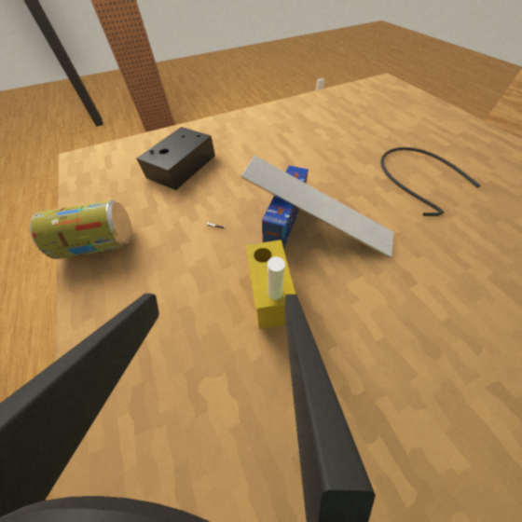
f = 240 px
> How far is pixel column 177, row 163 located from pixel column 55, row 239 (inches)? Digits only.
9.1
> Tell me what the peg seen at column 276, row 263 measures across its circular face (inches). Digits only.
0.6
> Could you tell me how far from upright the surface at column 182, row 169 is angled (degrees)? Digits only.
0
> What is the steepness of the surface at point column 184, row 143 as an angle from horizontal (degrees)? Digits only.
0
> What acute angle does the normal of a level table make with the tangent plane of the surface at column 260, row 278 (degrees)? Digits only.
90
